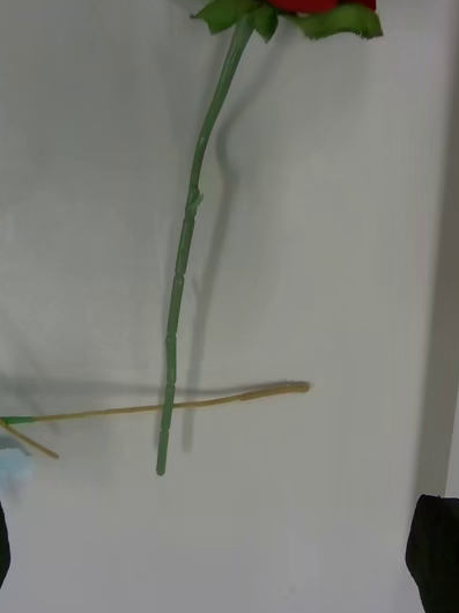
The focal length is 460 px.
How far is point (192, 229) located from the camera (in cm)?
23.0

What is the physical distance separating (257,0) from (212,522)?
0.30 meters

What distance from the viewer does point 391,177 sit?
0.678 feet

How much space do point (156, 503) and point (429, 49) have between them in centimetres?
30.2

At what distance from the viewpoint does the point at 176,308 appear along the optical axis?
24.9 centimetres

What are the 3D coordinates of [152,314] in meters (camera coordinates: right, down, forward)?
(-0.043, 0.004, 0.252)

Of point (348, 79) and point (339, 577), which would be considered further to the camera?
point (339, 577)

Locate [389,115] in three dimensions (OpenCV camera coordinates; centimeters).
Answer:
(7.0, -8.4, 19.6)

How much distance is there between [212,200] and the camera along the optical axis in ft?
0.73

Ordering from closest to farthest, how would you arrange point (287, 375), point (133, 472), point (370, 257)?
point (370, 257)
point (287, 375)
point (133, 472)

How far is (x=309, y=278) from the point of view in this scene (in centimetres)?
23.2

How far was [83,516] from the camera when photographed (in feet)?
1.08

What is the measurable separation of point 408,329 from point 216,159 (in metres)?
0.13

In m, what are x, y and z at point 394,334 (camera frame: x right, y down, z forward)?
(0.085, 0.014, 0.237)

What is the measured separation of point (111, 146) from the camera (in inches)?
8.58

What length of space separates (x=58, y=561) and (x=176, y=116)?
340mm

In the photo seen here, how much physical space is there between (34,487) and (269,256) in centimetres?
24.2

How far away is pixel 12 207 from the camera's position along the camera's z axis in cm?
23.8

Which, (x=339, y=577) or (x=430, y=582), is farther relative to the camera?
(x=339, y=577)

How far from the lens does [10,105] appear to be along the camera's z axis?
0.22 metres

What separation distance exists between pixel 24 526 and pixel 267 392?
22.8cm

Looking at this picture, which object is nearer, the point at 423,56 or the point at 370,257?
the point at 423,56

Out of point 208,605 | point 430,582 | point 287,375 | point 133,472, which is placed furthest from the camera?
point 208,605
